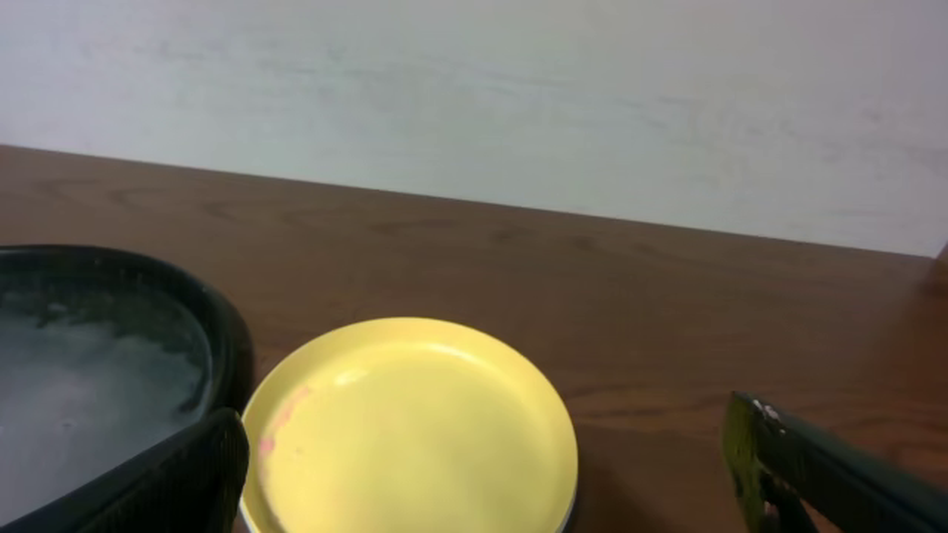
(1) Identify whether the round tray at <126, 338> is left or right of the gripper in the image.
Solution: left
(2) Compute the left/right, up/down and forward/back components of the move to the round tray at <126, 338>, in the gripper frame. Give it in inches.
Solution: 9.7 in to the left, 4.7 in down and 8.5 in forward
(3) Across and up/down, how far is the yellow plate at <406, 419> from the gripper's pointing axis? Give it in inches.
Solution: 1.6 in to the left and 5.6 in down
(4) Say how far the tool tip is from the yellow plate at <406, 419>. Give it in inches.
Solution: 8.7 in
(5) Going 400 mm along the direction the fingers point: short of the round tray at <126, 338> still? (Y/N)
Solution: N
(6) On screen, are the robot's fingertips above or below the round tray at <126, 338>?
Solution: below
